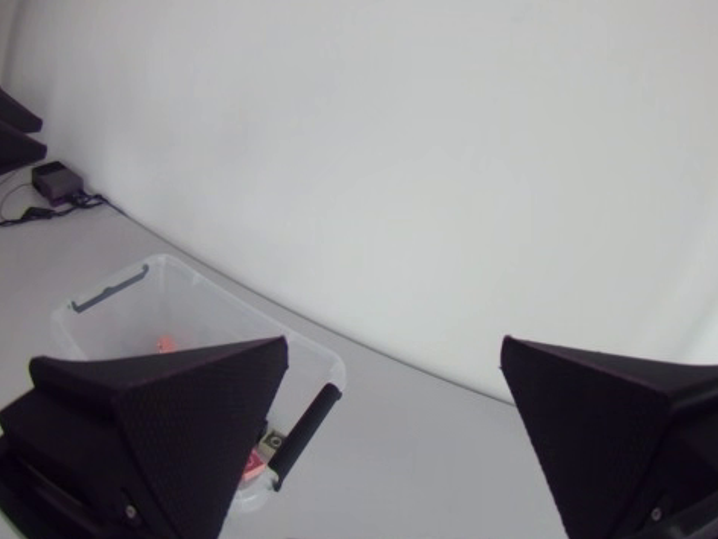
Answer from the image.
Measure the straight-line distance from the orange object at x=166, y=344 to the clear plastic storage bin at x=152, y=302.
Just about 6.1 cm.
